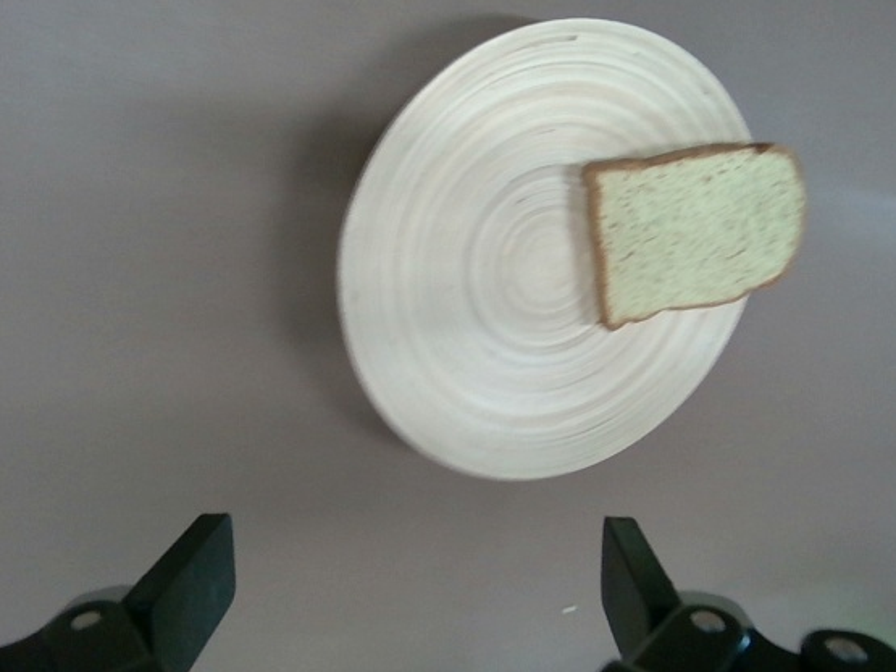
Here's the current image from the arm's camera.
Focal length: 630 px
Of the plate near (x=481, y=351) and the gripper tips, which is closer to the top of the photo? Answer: the plate near (x=481, y=351)
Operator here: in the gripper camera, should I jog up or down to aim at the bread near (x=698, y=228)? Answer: up
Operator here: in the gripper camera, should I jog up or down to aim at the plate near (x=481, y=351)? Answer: up
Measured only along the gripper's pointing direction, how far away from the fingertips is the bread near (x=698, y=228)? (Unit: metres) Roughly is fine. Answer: 0.27
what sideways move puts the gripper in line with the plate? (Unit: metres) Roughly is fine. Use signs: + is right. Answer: 0.03
